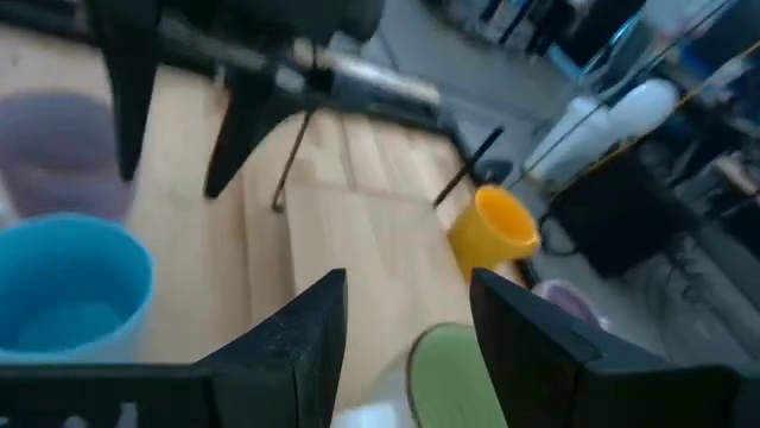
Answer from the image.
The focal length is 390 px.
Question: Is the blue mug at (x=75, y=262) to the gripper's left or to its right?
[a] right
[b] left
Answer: [b] left

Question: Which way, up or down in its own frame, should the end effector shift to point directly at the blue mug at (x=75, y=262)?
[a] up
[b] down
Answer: [b] down

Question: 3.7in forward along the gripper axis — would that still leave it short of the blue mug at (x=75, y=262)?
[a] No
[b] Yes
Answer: [b] Yes

